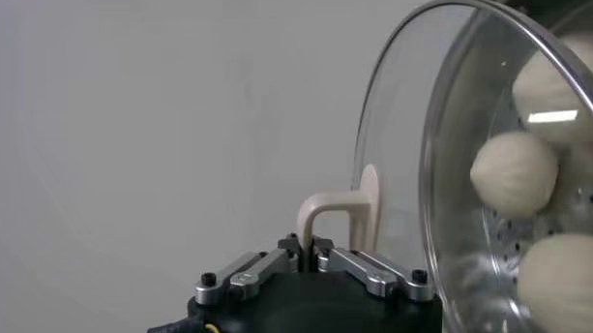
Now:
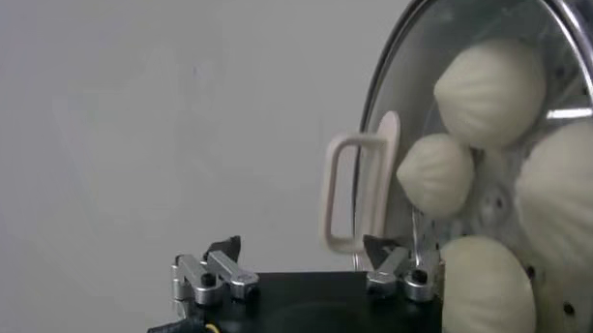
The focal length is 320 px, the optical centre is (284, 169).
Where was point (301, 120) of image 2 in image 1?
[355, 128]
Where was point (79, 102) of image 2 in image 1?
[147, 123]
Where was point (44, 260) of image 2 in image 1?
[119, 271]
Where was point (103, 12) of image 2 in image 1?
[166, 40]
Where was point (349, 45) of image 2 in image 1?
[400, 52]
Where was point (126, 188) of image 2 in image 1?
[190, 201]
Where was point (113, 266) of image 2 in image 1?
[181, 276]
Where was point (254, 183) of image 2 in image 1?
[312, 192]
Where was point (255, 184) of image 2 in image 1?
[313, 193]
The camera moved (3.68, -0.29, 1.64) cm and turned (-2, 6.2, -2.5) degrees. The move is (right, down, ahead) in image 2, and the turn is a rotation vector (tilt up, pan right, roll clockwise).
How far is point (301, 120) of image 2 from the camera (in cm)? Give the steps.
Match in image 1: (355, 128)
Lens distortion: small
With the camera's turn undone = (355, 128) rotated by (2, -6.2, 2.5) degrees = (322, 120)
Parallax in x = 322 - 301 = 21 px
Pixels from centre = 322 - 284 = 38 px
Depth = (focal length * move right - pixels from centre * move ahead) / parallax = (320 * 3.68 - 38 * 1.64) / 21 = (1177.6 - 62.32) / 21 = 1115.28 / 21 = 53.1 cm
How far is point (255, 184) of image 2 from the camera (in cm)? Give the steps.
Match in image 1: (313, 193)
Lens distortion: small
With the camera's turn undone = (313, 193) rotated by (2, -6.2, 2.5) degrees = (277, 182)
Parallax in x = 277 - 255 = 22 px
Pixels from centre = 277 - 284 = -7 px
Depth = (focal length * move right - pixels from centre * move ahead) / parallax = (320 * 3.68 - (-7) * 1.64) / 22 = (1177.6 - (-11.48)) / 22 = 1189.08 / 22 = 54.0 cm
